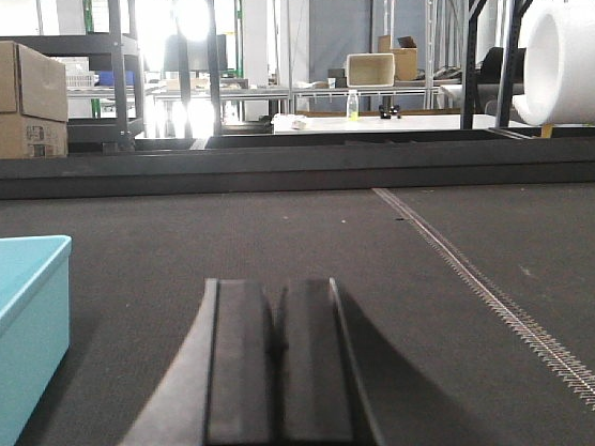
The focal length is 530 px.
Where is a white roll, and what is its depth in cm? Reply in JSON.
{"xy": [571, 60], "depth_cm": 115.0}
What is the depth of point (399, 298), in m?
0.55
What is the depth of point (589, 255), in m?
0.66
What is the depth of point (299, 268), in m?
0.63
